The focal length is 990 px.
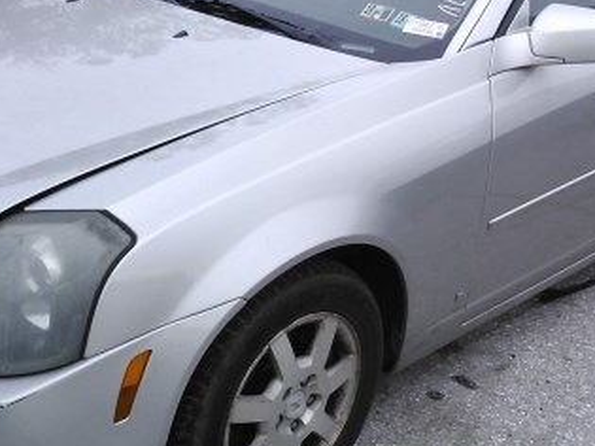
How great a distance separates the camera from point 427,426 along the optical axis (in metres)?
2.89

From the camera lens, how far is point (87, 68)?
252cm

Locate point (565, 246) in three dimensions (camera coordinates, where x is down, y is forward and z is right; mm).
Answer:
(77, 3194, 868)

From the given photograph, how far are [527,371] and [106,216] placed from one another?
5.82 ft

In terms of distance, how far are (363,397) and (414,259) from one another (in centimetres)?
38

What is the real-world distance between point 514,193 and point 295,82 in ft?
2.50

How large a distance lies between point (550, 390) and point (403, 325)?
76 cm

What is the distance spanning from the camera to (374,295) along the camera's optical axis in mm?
2600

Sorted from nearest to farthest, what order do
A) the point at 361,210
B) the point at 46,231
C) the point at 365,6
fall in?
the point at 46,231
the point at 361,210
the point at 365,6

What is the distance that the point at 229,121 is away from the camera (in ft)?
7.42

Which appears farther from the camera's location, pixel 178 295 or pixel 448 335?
pixel 448 335

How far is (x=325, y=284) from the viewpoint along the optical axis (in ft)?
7.46

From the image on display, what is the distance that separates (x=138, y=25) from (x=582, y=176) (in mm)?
1426

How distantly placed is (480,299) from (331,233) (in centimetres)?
83

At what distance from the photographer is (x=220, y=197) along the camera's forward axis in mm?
2046

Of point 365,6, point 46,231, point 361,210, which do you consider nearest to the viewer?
point 46,231

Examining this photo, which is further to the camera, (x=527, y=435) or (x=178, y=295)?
(x=527, y=435)

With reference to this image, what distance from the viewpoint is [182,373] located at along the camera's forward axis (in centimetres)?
200

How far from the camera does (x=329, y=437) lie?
250cm

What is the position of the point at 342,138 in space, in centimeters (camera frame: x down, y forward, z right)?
(-20, 232, 11)

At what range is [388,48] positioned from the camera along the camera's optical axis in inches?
104

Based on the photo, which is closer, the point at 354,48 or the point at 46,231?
the point at 46,231

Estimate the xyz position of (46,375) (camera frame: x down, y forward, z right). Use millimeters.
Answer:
(287, 1859, -473)
